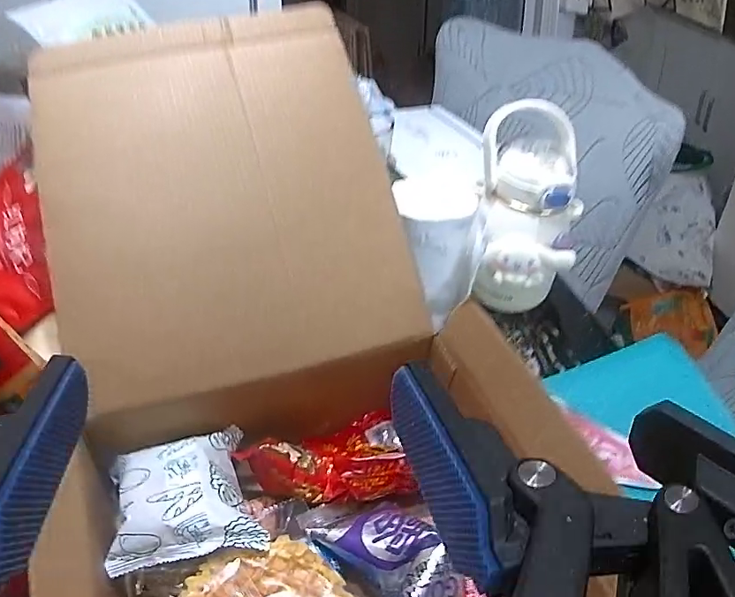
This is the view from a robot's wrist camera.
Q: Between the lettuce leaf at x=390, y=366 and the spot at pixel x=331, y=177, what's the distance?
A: I can't see the lettuce leaf here.
Q: I want to know how far the spot at pixel x=41, y=479 is from the camera.
A: 0.081 m
Q: Depth of the red packet at x=338, y=464 from the viewer?
A: 0.316 m
Q: At which pixel can you see the open cardboard box, and how far away, in metres?
A: x=219, y=243, 0.314 m
Q: 0.15 m — is the spot at pixel x=500, y=388 closer than that to the camera?
A: no
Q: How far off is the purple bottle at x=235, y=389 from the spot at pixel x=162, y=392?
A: There isn't a purple bottle in this view.
